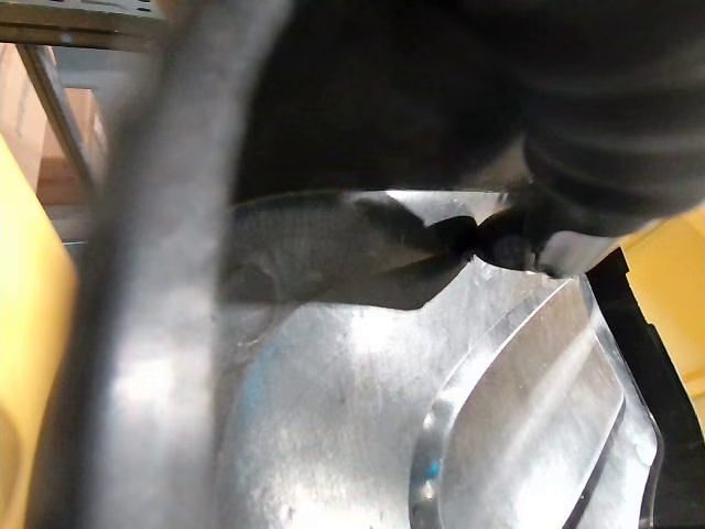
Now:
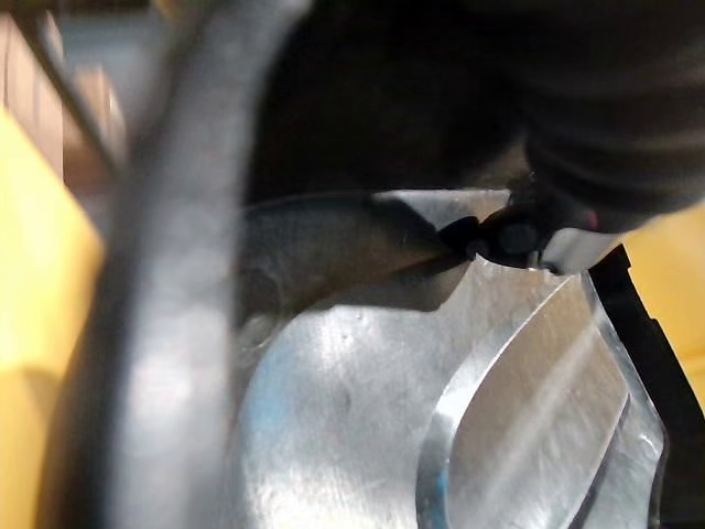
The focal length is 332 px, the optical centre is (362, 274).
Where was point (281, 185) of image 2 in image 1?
on the gripper
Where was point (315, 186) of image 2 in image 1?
on the gripper
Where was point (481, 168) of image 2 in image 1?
on the gripper
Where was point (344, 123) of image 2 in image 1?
on the gripper
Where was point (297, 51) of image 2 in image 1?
on the gripper
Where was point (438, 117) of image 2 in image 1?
on the gripper
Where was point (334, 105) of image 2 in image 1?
on the gripper
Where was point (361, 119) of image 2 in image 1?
on the gripper
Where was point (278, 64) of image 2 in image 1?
on the gripper
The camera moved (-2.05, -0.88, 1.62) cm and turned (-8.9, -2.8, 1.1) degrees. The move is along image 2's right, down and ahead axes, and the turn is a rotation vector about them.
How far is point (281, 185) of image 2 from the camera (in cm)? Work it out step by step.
In image 1: it moves with the camera, so can't triangulate
Estimated depth ≈ 9.2 cm
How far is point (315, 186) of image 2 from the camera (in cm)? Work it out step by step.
In image 1: it moves with the camera, so can't triangulate
Estimated depth ≈ 9.8 cm
